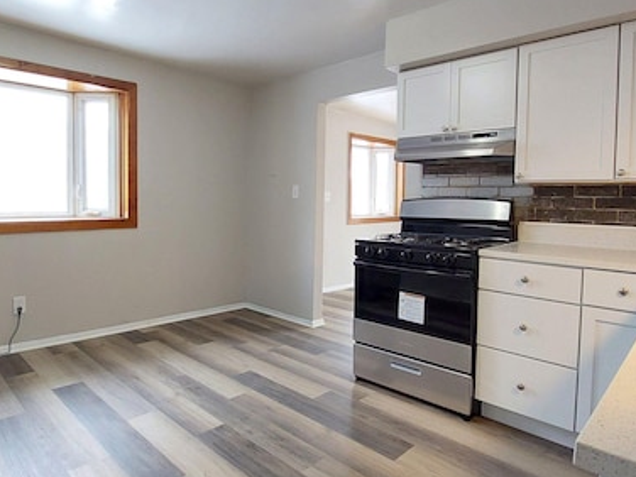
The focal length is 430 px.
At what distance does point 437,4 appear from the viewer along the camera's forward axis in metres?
2.55

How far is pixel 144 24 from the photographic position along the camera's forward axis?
2794mm

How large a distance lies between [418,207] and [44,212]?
289cm

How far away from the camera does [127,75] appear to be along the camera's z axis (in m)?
3.48

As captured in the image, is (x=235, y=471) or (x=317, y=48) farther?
(x=317, y=48)

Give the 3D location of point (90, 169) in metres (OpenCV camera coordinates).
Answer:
(-1.94, -0.59, 3.52)

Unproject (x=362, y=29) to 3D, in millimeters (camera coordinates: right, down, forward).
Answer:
(297, -1452, 2919)

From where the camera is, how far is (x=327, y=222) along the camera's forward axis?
5407mm

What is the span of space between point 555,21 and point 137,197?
3.21 metres

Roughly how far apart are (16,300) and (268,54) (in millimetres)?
2667

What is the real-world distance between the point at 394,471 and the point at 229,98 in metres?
3.59

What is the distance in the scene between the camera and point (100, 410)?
2338mm

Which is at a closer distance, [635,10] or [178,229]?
[635,10]

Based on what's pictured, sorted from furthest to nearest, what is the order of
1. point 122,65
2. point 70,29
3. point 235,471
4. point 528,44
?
point 122,65 > point 70,29 > point 528,44 > point 235,471

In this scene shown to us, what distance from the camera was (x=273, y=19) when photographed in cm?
272

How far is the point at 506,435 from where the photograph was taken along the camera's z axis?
2.29 metres

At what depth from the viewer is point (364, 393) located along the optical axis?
2.69 meters

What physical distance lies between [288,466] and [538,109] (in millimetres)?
2199

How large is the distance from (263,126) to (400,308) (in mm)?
2580

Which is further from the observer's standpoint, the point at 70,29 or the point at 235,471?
the point at 70,29

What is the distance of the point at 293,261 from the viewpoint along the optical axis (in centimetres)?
413

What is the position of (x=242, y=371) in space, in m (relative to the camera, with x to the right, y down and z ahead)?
(-0.52, 0.87, 2.93)

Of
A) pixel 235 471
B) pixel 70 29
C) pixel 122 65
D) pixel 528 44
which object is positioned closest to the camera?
pixel 235 471
